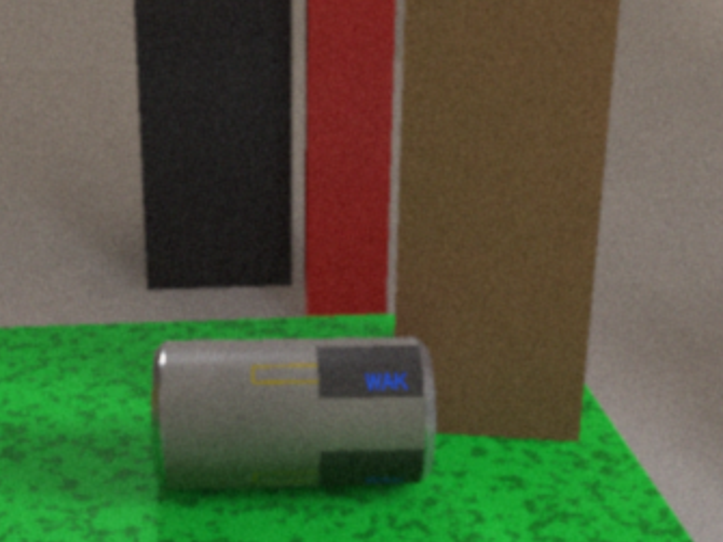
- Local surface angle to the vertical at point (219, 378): 54 deg
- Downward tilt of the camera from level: 21 deg
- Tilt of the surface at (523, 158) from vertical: 0 deg
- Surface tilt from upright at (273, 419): 21 deg
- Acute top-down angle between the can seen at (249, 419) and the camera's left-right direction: 5 deg
